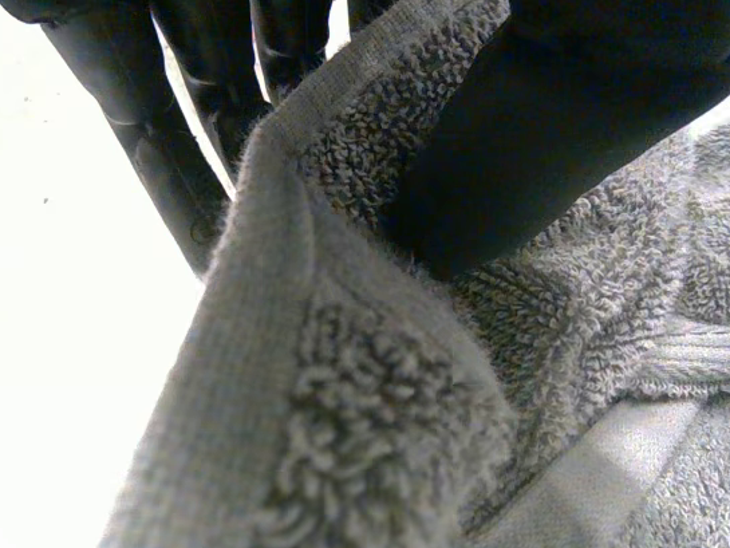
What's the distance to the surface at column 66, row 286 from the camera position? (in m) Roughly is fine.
0.68 meters, roughly.
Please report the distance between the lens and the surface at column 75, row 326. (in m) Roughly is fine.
0.54 meters from the camera.
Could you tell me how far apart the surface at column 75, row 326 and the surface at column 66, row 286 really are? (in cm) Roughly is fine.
They're about 16 centimeters apart.
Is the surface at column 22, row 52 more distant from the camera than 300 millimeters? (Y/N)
Y.
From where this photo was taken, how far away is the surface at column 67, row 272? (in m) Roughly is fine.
0.70 meters.
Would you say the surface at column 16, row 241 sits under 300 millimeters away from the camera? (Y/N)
N.
